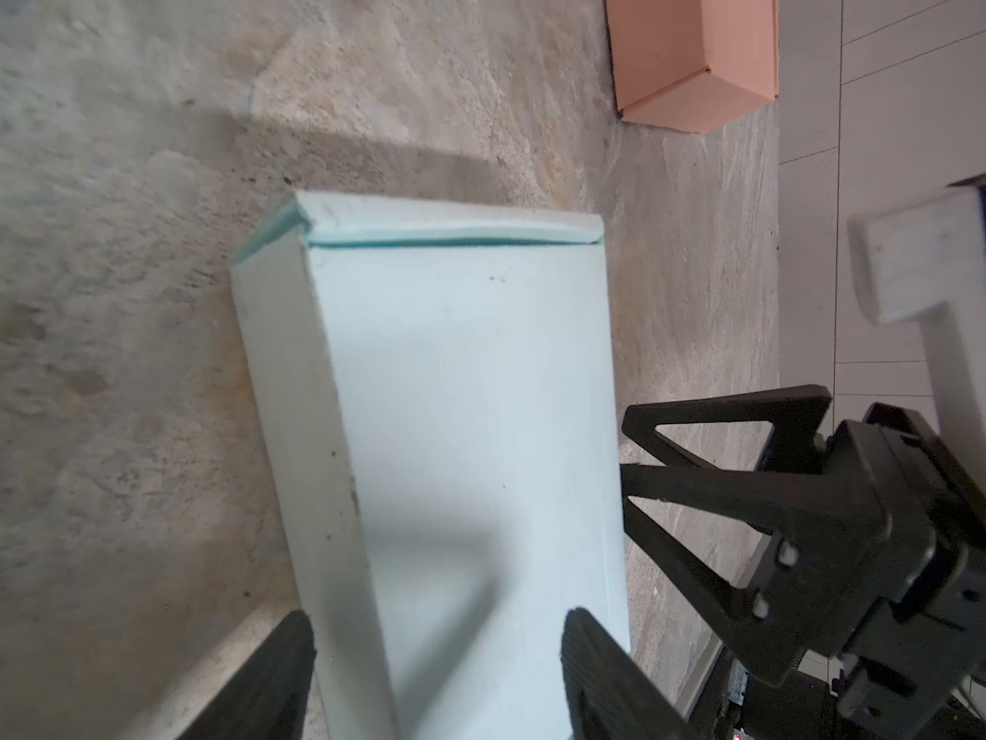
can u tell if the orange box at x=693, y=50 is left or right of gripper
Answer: Right.
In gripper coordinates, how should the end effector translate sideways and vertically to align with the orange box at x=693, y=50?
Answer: Right: 0.118 m / up: 0.133 m.
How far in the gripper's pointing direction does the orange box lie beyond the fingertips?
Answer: 0.167 m.
